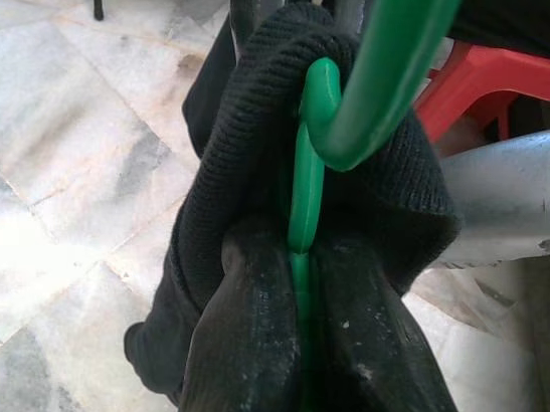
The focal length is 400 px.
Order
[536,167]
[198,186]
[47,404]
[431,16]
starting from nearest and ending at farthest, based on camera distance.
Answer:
1. [431,16]
2. [198,186]
3. [536,167]
4. [47,404]

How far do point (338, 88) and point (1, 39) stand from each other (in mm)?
1183

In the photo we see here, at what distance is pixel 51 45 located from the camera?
975 millimetres

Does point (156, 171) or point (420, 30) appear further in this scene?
point (156, 171)

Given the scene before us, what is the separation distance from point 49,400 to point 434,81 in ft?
2.89

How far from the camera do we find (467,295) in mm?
932

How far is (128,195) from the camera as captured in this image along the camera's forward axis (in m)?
0.86

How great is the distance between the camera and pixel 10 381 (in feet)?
2.20

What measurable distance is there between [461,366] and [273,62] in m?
0.96

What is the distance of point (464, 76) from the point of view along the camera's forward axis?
2.232ft

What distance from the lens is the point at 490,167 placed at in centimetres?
27.3

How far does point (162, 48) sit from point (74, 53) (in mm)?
213

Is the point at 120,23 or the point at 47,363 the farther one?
the point at 120,23

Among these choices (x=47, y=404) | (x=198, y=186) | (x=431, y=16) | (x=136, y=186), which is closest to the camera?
(x=431, y=16)

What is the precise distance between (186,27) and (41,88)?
1.311ft

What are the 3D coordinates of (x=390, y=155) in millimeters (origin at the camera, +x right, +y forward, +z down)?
(22, 79, -10)

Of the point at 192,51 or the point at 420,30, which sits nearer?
the point at 420,30

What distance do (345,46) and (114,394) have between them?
2.591 ft

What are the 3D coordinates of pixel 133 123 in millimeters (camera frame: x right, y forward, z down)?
(-333, 931, -193)

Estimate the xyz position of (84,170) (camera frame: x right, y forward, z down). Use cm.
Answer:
(-41.5, 86.1, -7.7)

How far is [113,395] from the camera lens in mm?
700

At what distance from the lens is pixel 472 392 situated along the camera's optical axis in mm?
856

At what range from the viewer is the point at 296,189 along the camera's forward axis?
2.93 inches
